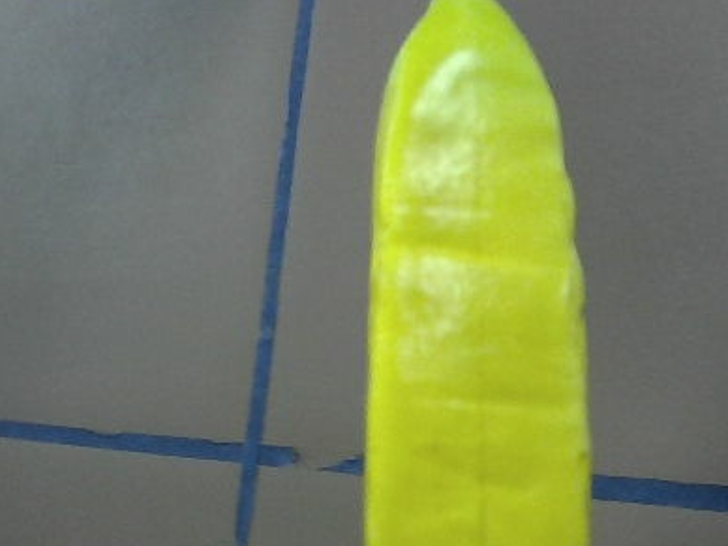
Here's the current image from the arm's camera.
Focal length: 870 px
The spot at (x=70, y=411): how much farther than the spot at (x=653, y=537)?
approximately 16.9 centimetres

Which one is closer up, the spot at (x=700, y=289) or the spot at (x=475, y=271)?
the spot at (x=475, y=271)

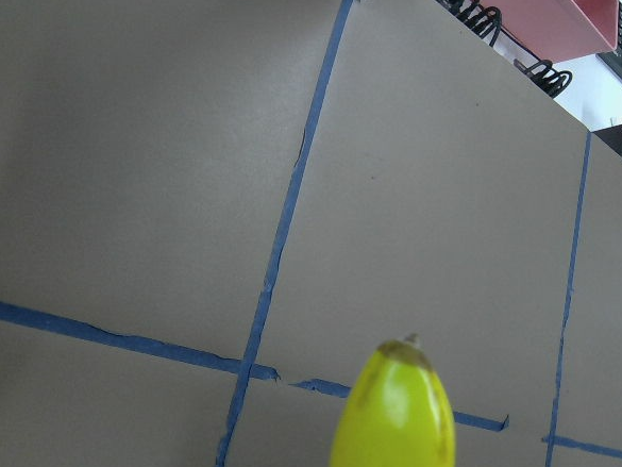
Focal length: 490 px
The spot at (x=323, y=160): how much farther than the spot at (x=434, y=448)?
approximately 27.8 centimetres

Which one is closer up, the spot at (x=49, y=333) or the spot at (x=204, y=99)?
the spot at (x=49, y=333)

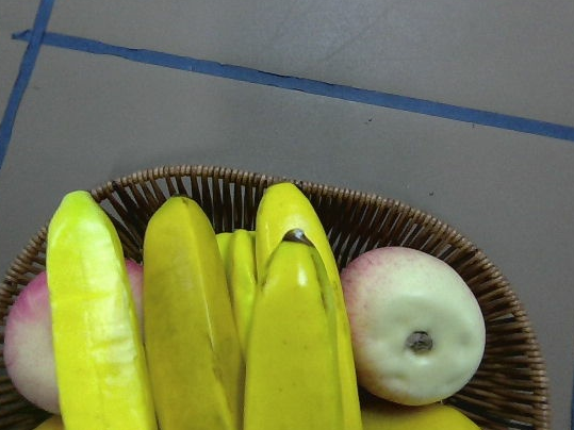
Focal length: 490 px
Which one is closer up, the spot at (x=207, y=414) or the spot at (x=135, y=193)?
the spot at (x=207, y=414)

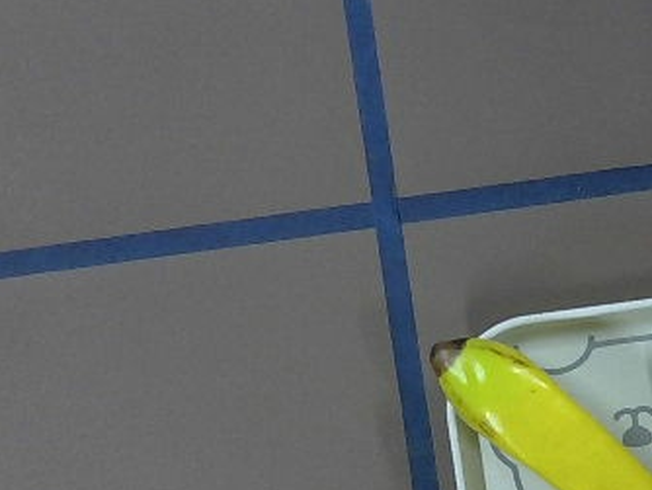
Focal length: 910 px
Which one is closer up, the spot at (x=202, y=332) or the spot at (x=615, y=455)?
the spot at (x=615, y=455)

